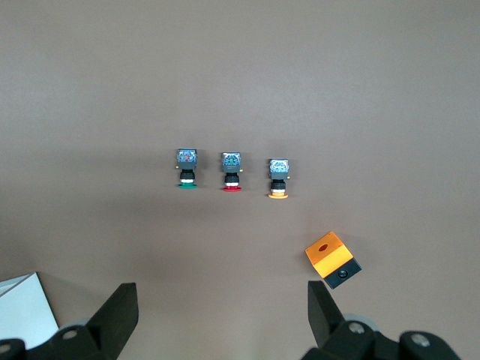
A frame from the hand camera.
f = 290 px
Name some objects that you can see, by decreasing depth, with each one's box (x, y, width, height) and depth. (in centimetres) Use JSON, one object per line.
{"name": "white box", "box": [0, 272, 58, 78], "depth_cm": 57.1}
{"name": "orange and black block", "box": [305, 232, 57, 57], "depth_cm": 54.6}

